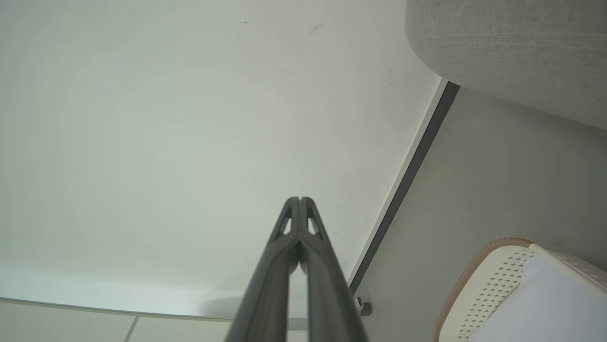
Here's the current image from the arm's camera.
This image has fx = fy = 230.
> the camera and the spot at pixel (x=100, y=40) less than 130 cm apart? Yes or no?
yes
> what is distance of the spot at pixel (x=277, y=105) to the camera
approx. 63 cm
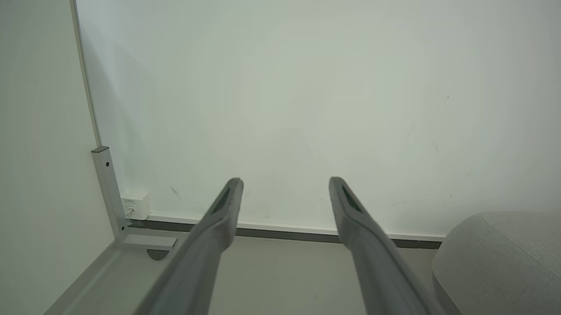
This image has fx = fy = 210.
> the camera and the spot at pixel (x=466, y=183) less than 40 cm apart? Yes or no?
no
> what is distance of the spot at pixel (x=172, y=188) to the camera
approx. 77 cm
